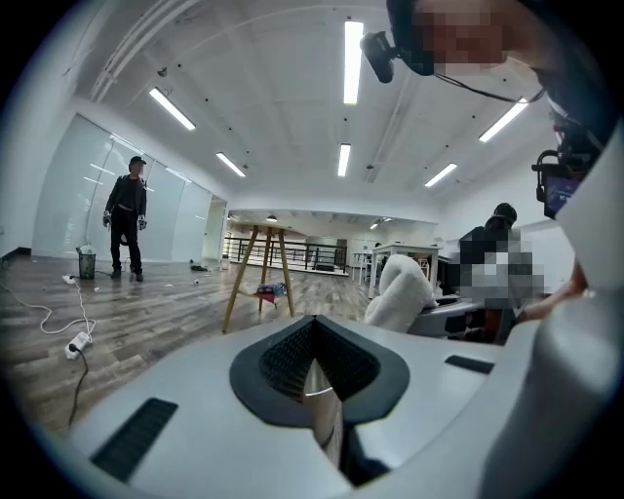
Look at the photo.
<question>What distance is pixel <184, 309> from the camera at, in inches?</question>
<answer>approx. 36.7 inches</answer>
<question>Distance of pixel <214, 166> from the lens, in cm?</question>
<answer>approx. 400.5 centimetres</answer>
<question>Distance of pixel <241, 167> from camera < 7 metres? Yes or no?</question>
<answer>yes</answer>
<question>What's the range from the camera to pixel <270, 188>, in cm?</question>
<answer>approx. 508.4 centimetres</answer>
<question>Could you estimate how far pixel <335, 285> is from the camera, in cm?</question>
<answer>approx. 306.2 centimetres</answer>
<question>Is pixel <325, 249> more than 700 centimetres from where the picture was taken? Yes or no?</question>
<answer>no</answer>
